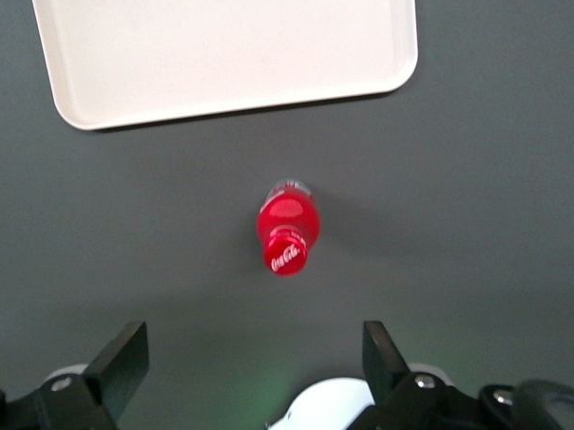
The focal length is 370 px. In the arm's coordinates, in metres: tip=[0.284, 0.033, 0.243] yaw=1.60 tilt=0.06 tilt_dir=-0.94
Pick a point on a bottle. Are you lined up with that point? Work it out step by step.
Bottle: pixel (294, 233)
Where the gripper would land: (264, 271)
Offset right in the picture ≈ 0.019 m
Offset up in the picture ≈ 0.021 m
Picture right, in the arm's axes = (cos(yaw), sin(yaw)) = (cos(1.60), sin(1.60)) = (-0.029, 1.000)
Picture up, in the arm's axes = (-sin(yaw), cos(yaw)) = (-1.000, -0.029)
Move = offset right × picture right + offset up × picture up = 0.019 × (-0.029, 1.000) + 0.021 × (-1.000, -0.029) = (-0.022, 0.018) m
Goal = tip + move = (0.284, 0.033) + (-0.022, 0.018) = (0.262, 0.051) m
Length of the move = √((-0.022)² + 0.018²) = 0.028 m
Lined up (within 0.02 m)? 0.028 ≥ 0.02, so no
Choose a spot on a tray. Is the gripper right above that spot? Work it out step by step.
Tray: pixel (152, 47)
Where the gripper would land: (264, 271)
Offset right in the picture ≈ -0.126 m
Offset up in the picture ≈ 0.180 m
Picture right, in the arm's axes = (cos(yaw), sin(yaw)) = (cos(1.60), sin(1.60)) = (-0.029, 1.000)
Picture up, in the arm's axes = (-sin(yaw), cos(yaw)) = (-1.000, -0.029)
Move = offset right × picture right + offset up × picture up = -0.126 × (-0.029, 1.000) + 0.180 × (-1.000, -0.029) = (-0.176, -0.131) m
Goal = tip + move = (0.284, 0.033) + (-0.176, -0.131) = (0.108, -0.098) m
Length of the move = √((-0.176)² + (-0.131)²) = 0.219 m
Lined up (within 0.02 m)? 0.219 ≥ 0.02, so no
